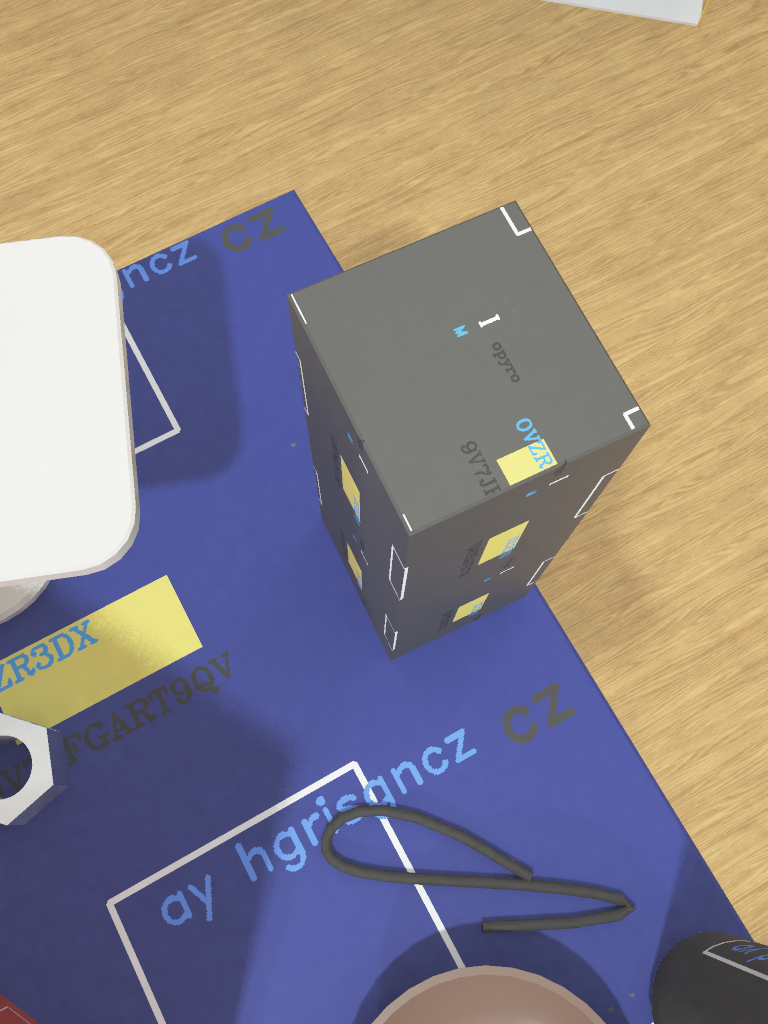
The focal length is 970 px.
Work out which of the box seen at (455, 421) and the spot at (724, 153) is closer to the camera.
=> the box seen at (455, 421)
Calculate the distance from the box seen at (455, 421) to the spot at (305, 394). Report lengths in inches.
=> about 3.0 inches
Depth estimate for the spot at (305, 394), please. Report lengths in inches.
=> about 11.7 inches
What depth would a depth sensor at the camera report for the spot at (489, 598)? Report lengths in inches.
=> about 14.9 inches
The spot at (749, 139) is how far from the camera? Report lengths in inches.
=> about 63.8 inches
